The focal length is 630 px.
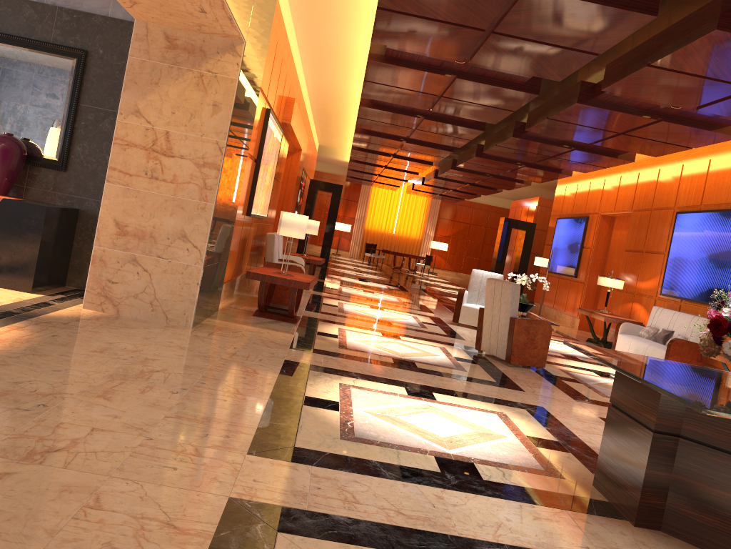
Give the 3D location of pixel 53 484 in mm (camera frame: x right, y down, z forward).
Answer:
(-1213, 914, 2462)

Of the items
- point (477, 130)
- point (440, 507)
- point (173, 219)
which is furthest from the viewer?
point (477, 130)

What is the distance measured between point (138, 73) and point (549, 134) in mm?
6413

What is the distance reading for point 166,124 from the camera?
5.91 m

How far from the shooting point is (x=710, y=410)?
8.59 feet

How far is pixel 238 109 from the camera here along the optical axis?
20.2 ft

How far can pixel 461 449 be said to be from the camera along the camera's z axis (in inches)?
153

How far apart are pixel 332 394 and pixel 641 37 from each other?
594 centimetres

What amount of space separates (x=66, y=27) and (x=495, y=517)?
21.6 feet

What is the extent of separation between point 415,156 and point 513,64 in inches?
340

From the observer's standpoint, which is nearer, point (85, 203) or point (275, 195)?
point (85, 203)

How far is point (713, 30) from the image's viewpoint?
4996 millimetres

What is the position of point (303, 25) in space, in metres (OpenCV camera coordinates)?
(-0.96, -3.46, 9.79)

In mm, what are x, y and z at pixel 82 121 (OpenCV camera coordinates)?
(-3086, -1394, 6897)

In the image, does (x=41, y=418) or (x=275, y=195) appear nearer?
(x=41, y=418)

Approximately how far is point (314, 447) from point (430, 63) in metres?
5.53

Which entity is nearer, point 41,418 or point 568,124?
point 41,418

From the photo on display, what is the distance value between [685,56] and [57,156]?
251 inches

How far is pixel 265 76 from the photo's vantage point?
783 centimetres

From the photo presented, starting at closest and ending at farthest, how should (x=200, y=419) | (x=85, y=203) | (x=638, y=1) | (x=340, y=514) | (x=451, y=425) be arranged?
(x=340, y=514) → (x=200, y=419) → (x=451, y=425) → (x=638, y=1) → (x=85, y=203)

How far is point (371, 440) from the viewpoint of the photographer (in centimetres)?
373

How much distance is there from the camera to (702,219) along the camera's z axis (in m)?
9.99

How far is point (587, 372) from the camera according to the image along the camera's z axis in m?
8.06
